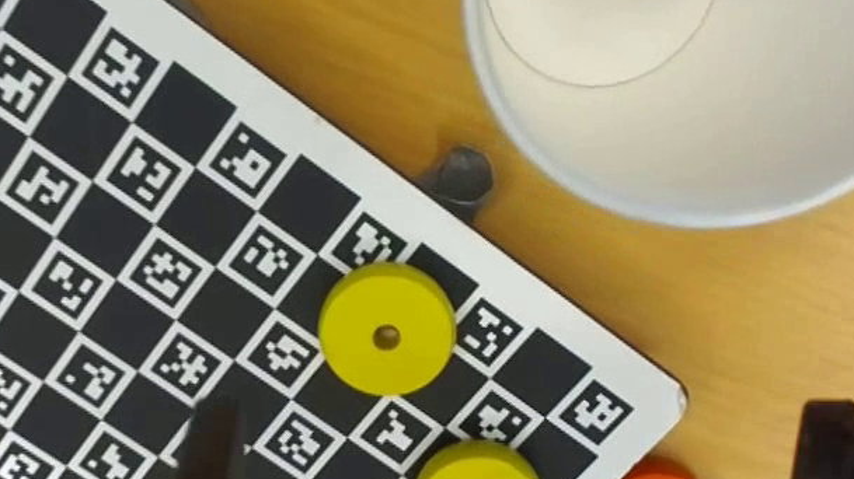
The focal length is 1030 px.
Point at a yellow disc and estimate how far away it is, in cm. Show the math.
Location: (384, 317)
Opposite edges: (319, 329), (455, 329)
Apparent size = 455 - 319 = 136 px
Real size ≈ 3.6 cm
Depth = focal length * real size / apparent size = 1030 * 3.6 / 136 = 27.3 cm
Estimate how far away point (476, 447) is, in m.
0.290
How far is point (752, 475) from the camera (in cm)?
31.4
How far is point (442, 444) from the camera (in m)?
0.296
